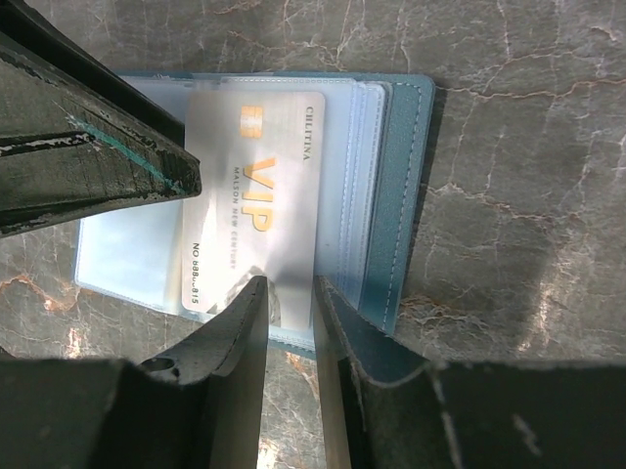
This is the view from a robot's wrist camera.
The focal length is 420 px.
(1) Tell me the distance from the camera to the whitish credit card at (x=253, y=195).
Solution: around 15.4 cm
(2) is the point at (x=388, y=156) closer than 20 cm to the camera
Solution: yes
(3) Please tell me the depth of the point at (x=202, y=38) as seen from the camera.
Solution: around 17.6 cm
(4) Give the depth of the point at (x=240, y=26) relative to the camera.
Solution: around 16.8 cm
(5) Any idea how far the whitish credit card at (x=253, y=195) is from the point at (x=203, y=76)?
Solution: around 5.6 cm
